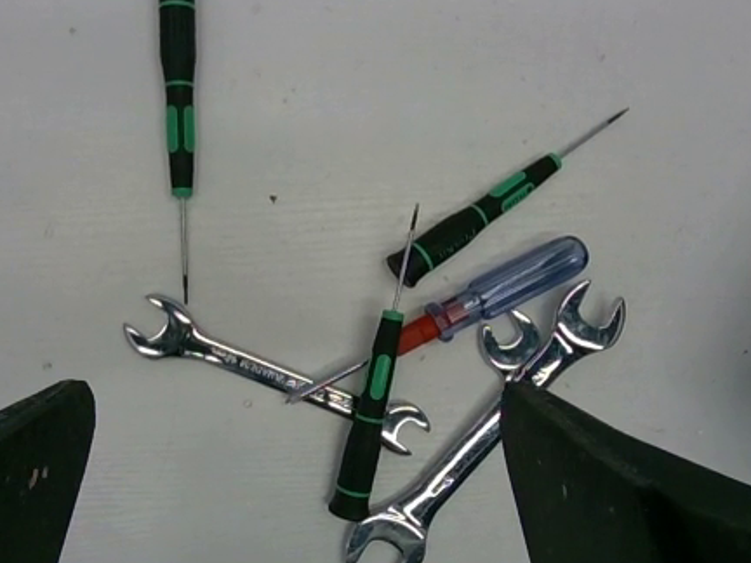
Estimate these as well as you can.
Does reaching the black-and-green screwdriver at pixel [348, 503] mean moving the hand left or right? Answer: right
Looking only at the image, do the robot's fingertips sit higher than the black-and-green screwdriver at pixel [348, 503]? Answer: yes
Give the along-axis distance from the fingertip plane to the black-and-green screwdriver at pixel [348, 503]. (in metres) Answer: about 0.05 m
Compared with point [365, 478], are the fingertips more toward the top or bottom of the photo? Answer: top
